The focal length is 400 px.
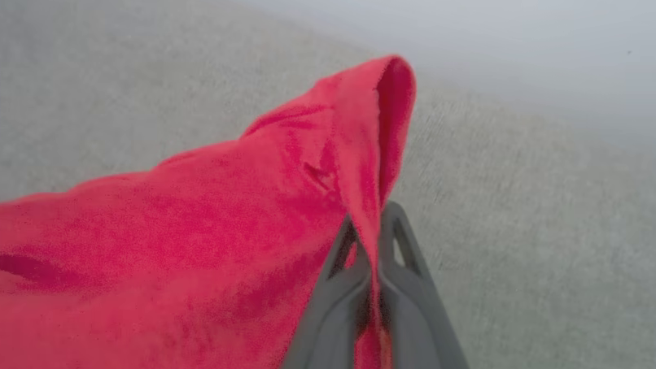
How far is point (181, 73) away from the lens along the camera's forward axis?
0.815 ft

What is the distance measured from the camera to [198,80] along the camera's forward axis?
0.805 feet

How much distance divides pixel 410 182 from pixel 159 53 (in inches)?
7.00

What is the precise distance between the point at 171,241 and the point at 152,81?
0.120 meters

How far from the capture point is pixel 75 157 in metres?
0.227

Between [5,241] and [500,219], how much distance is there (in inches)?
8.81

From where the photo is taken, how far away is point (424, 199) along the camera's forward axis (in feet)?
0.678

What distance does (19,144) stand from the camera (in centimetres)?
23.2

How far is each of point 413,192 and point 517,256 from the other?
59 mm

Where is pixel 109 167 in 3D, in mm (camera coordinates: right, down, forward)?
(-116, -10, 223)

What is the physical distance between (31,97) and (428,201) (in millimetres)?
241

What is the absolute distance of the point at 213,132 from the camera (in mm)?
229

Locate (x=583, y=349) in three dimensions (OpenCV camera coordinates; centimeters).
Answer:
(11.5, 7.5, 17.7)

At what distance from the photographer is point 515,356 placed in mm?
179

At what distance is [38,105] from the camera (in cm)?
24.4

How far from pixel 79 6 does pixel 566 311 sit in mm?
348

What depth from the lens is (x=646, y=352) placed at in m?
0.172

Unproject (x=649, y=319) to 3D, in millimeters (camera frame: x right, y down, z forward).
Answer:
(147, 63, 175)
